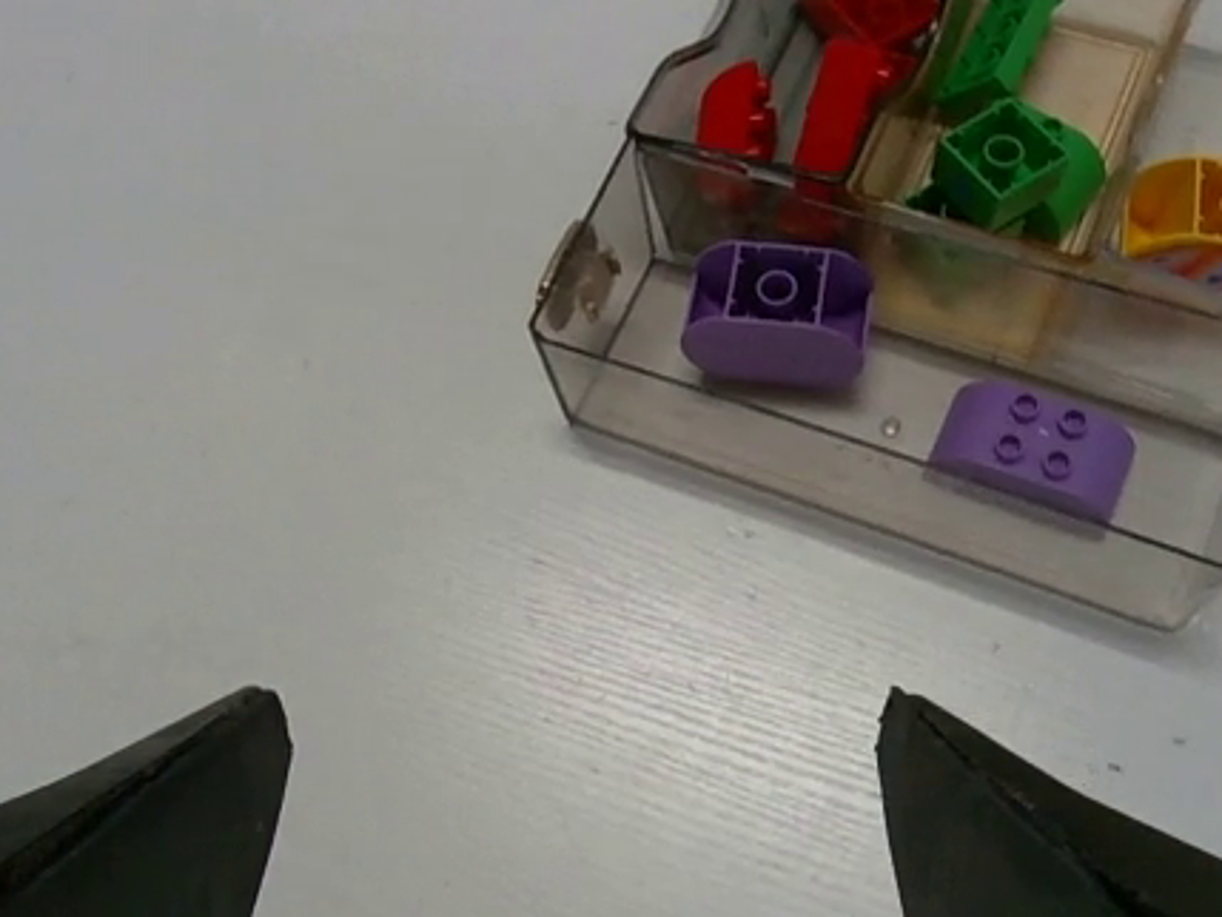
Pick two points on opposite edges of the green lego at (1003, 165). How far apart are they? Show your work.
Physical size ≈ 3.8 cm
Edge pixels: (971, 120), (1033, 206)
Apparent size = √((1033 − 971)² + (206 − 120)²) = 106 px
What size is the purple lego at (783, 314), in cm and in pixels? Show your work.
Physical size ≈ 6.1 cm
Edge pixels: (691, 305), (866, 324)
Apparent size = √((866 − 691)² + (324 − 305)²) = 176 px
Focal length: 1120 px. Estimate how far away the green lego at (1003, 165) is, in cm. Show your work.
Distance from the camera = focal length × physical size ÷ apparent size = 1120 × 3.8 ÷ 106 = 40.2 cm
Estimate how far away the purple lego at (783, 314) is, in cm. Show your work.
Distance from the camera = focal length × physical size ÷ apparent size = 1120 × 6.1 ÷ 176 = 38.8 cm
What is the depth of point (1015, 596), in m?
0.372
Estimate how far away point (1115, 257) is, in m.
0.336
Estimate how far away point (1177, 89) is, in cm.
42.3
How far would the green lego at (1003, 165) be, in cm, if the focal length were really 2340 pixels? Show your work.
Distance from the camera = focal length × physical size ÷ apparent size = 2340 × 3.8 ÷ 106 = 83.9 cm
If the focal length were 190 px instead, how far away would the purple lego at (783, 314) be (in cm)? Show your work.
Distance from the camera = focal length × physical size ÷ apparent size = 190 × 6.1 ÷ 176 = 6.6 cm
